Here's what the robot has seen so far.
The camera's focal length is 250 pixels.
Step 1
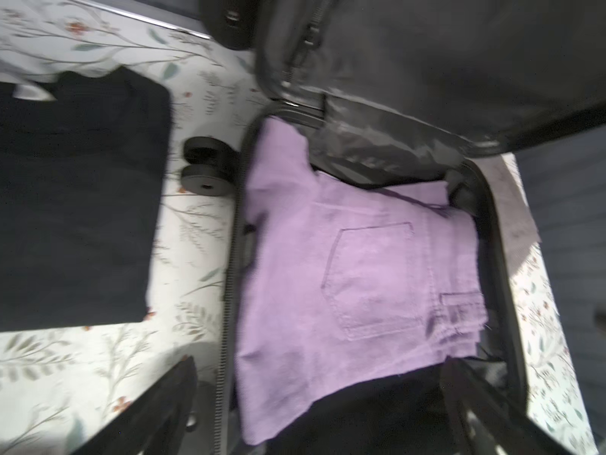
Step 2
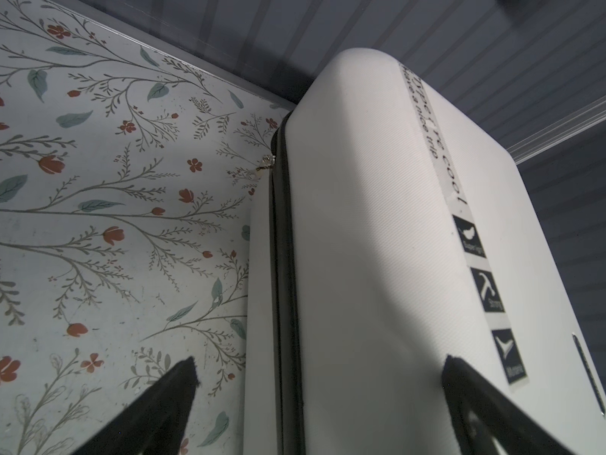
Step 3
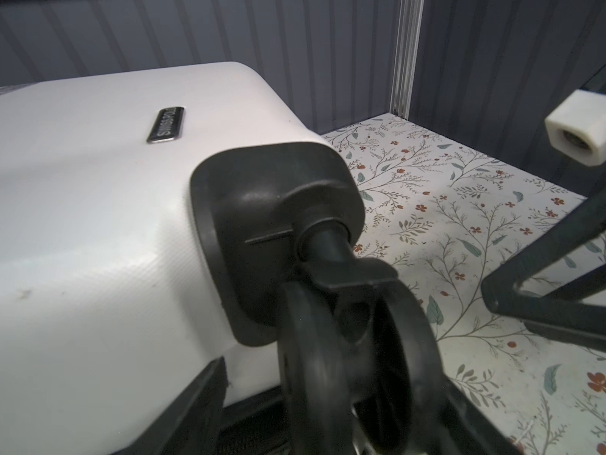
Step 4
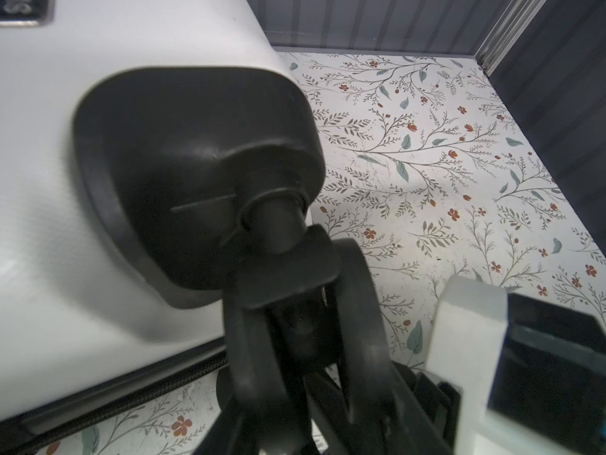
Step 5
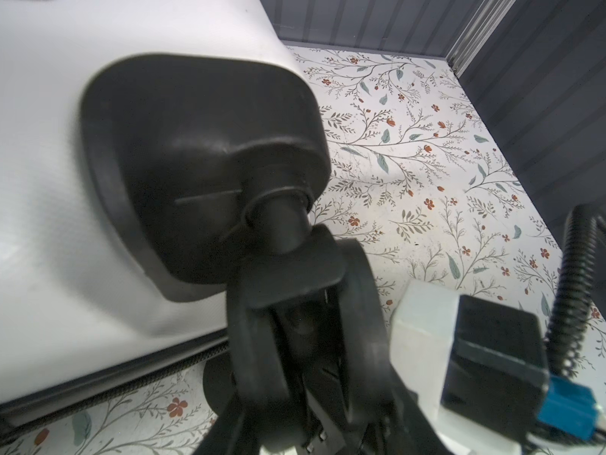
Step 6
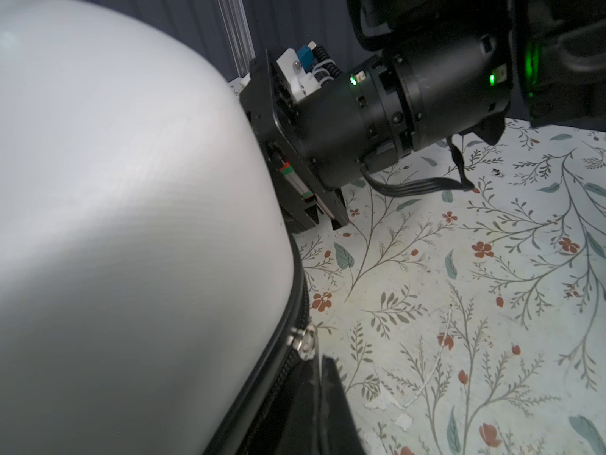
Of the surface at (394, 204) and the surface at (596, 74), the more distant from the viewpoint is the surface at (394, 204).
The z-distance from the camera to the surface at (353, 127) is 0.13 meters.
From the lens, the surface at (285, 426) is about 0.06 meters away.
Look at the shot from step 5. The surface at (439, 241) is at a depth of 0.34 meters.
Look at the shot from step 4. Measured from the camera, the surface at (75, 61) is 0.08 meters away.
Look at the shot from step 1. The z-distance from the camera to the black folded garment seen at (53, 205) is 0.24 meters.
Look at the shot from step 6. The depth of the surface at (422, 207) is 0.28 meters.
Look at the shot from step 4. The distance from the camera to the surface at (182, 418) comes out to 0.22 meters.
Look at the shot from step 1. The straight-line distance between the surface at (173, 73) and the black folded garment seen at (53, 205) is 0.19 meters.
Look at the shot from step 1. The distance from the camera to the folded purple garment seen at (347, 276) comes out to 0.30 meters.
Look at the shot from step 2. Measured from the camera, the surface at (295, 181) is 0.17 meters away.
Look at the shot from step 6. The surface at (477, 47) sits 0.11 meters from the camera.
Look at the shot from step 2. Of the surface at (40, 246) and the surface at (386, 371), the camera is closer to the surface at (386, 371).
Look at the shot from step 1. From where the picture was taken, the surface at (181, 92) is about 0.33 meters away.
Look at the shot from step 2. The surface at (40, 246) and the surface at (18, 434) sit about 0.12 meters from each other.
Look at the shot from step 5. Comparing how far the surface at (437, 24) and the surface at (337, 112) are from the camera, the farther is the surface at (437, 24).
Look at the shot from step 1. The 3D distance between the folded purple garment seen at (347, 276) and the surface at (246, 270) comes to 0.14 meters.
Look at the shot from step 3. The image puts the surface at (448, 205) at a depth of 0.38 meters.
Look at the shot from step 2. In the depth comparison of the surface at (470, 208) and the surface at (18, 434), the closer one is the surface at (470, 208).
